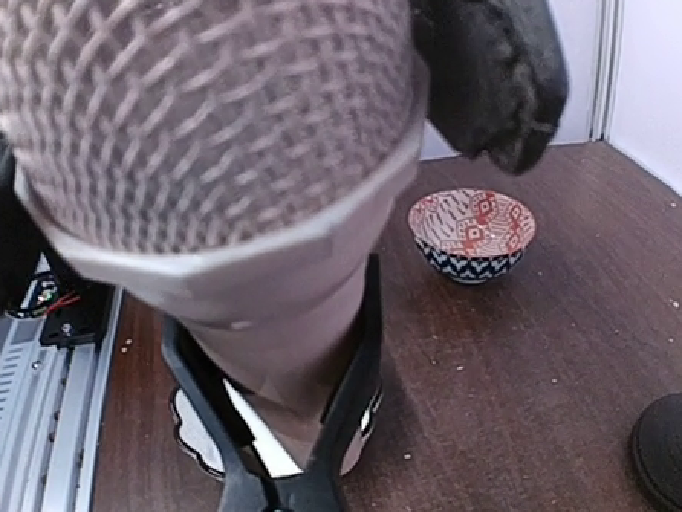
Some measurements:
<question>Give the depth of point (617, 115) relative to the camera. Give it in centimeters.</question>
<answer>Point (617, 115) sits about 74.8 centimeters away.</answer>
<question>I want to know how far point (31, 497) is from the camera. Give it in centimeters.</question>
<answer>30.6 centimeters.</answer>
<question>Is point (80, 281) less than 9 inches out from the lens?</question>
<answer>no</answer>
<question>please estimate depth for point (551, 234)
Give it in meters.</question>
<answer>It's 0.540 meters away.</answer>
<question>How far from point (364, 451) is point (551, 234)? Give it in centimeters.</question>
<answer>Looks like 33.4 centimeters.</answer>
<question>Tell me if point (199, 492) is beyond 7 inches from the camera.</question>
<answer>yes</answer>
